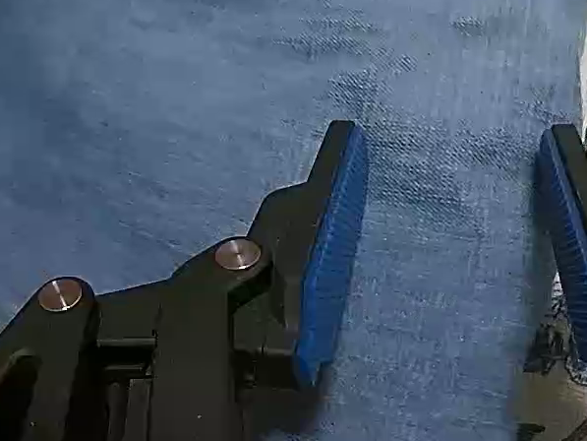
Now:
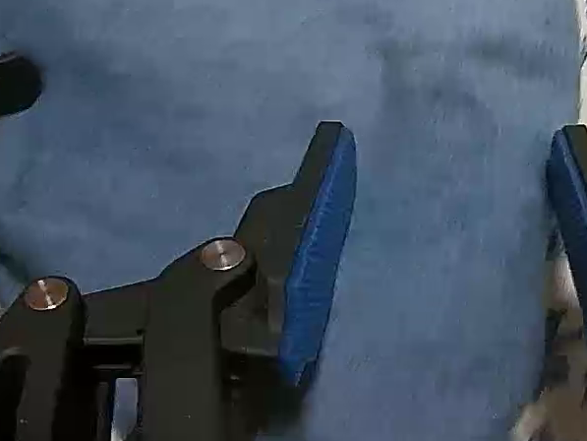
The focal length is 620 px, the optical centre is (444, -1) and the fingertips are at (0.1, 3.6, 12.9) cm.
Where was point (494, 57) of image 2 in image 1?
[485, 162]
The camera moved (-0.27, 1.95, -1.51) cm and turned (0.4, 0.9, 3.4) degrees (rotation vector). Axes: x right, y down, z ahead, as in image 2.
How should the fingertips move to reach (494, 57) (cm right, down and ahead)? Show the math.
Match in image 1: (485, 162)
Lens distortion: small
Corrected for the turn = (485, 162) rotated by (-0.4, -0.9, -3.4) degrees = (485, 164)
Parallax in y = 164 - 57 = 107 px
Pixels from centre = 164 - (-1) = 165 px
Depth = (focal length * move down - pixels from centre * move ahead) / parallax = (620 * 1.95 - 165 * (-1.51)) / 107 = (1209 - (-249.15)) / 107 = 1458.15 / 107 = 13.6 cm
Right of the camera = (x - centre x) * depth / focal length = (494 - 444) * 13.6 / 620 = 1.1 cm
Down from the camera = (y - centre y) * depth / focal length = (57 - (-1)) * 13.6 / 620 = 1.3 cm
Offset = (right, down, depth) - fingertips = (1.1, 1.3, 13.6) - (0.1, 3.6, 12.9) = (1.0, -2.3, 0.7) cm
If I closed now, would that point be between the fingertips? no
